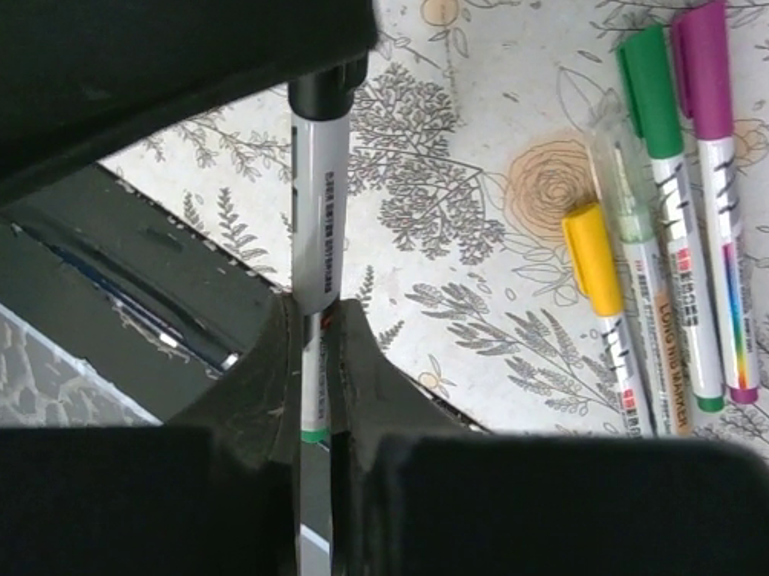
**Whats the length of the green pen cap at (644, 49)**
1.6 in

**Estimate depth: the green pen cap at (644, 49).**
7.9 in

